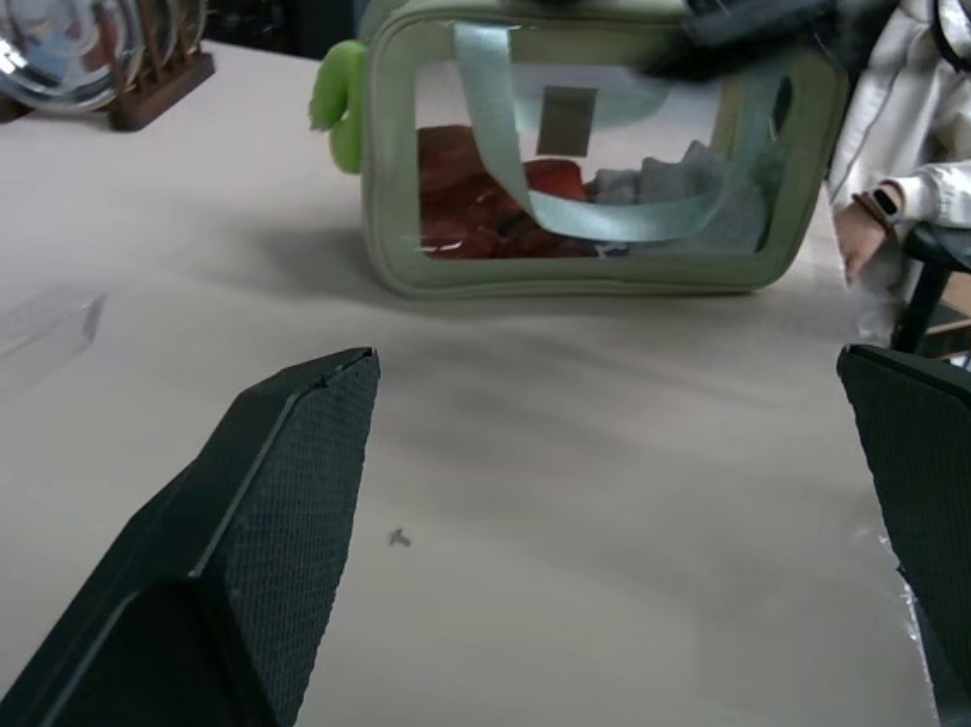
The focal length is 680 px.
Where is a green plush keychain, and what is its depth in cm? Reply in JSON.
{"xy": [337, 96], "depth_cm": 36.9}
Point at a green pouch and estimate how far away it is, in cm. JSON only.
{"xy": [589, 272], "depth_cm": 38.9}
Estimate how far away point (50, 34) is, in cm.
53.9
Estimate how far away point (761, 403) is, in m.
0.328
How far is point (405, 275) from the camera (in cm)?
37.1
